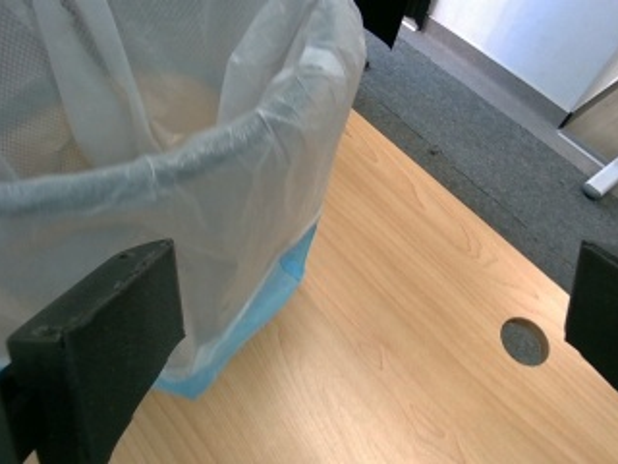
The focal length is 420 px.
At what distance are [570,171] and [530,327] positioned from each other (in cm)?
126.4

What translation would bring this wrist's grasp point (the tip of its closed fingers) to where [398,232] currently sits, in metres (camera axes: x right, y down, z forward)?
(0.084, -0.005, 0.350)

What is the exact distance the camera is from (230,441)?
334 millimetres

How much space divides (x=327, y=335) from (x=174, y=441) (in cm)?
15.0

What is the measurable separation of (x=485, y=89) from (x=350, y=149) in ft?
4.506

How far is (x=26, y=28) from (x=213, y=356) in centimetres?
23.7

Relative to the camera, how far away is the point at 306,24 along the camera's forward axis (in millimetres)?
197

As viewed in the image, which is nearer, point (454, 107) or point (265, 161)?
point (265, 161)

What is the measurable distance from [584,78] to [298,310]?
1.529 metres

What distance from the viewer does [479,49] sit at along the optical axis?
1657mm

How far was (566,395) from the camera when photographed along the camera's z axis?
37.4 centimetres

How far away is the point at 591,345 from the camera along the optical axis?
0.273 ft

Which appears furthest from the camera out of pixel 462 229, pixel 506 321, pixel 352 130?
pixel 352 130

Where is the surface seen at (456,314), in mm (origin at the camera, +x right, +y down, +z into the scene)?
(148, 82, 411)

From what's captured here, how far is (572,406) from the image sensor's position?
1.208ft

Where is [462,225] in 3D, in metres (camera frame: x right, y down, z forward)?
(0.178, -0.008, 0.476)

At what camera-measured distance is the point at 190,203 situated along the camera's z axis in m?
0.145

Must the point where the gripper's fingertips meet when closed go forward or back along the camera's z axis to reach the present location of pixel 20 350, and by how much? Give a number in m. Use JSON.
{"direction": "back", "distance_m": 0.053}

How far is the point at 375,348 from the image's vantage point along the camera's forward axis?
385 millimetres

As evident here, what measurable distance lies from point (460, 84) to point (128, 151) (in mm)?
1587

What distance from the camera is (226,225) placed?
164mm

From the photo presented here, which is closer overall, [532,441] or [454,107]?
[532,441]

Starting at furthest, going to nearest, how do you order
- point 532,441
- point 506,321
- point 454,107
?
point 454,107
point 506,321
point 532,441

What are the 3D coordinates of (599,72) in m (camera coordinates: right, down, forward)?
(0.996, -0.547, 1.366)

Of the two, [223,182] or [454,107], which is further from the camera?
[454,107]

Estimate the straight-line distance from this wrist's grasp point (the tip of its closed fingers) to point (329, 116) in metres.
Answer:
0.085

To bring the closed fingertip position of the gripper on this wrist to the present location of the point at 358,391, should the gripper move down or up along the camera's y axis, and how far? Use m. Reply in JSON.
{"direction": "down", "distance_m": 0.132}
